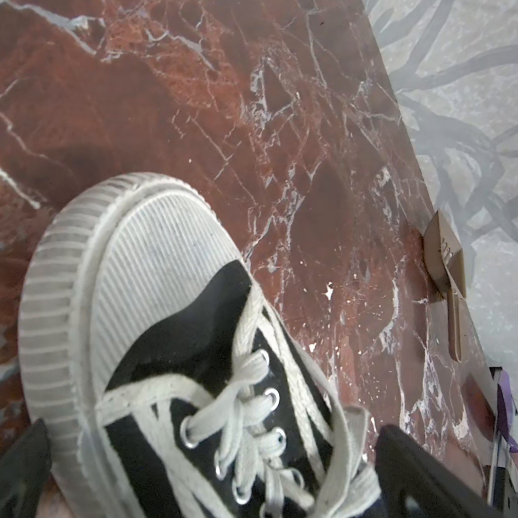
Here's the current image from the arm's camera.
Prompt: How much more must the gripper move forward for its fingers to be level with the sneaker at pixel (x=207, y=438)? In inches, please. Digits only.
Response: 0.3

